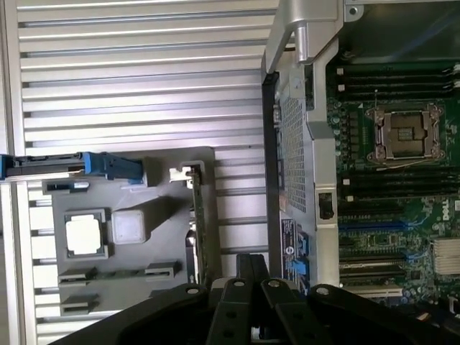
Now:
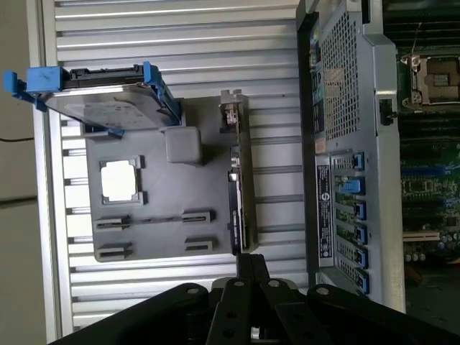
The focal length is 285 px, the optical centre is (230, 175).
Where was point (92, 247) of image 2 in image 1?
[58, 298]
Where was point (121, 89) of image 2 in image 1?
[64, 175]
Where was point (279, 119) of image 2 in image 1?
[245, 171]
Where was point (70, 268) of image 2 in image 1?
[37, 319]
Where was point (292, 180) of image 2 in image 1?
[258, 231]
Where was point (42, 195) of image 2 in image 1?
[8, 243]
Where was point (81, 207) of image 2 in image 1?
[48, 258]
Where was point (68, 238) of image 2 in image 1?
[35, 289]
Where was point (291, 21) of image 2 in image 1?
[257, 71]
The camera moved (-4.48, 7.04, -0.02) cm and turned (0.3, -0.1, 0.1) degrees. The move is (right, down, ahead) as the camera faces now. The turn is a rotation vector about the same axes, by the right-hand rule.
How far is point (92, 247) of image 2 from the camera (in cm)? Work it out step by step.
Match in image 1: (58, 298)
Lens distortion: small
With the camera's turn undone = (58, 298) rotated by (-0.3, 0.1, -0.1) degrees = (59, 300)
Disparity in y = 300 - 247 = 53 px
Pixels from centre = 300 - 175 = 125 px
Depth = (focal length * move down - pixels from centre * move ahead) / disparity = (285 * 7.04 - 125 * (-0.02)) / 53 = (2006.4 - (-2.5)) / 53 = 2008.9 / 53 = 37.9 cm
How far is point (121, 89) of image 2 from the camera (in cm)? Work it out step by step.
Match in image 1: (64, 175)
Lens distortion: small
With the camera's turn undone = (64, 175) rotated by (-0.3, 0.1, -0.1) degrees = (65, 177)
Disparity in y = 177 - 89 = 88 px
Pixels from centre = 177 - 175 = 2 px
Depth = (focal length * move down - pixels from centre * move ahead) / disparity = (285 * 7.04 - 2 * (-0.02)) / 88 = (2006.4 - (-0.04)) / 88 = 2006.44 / 88 = 22.8 cm
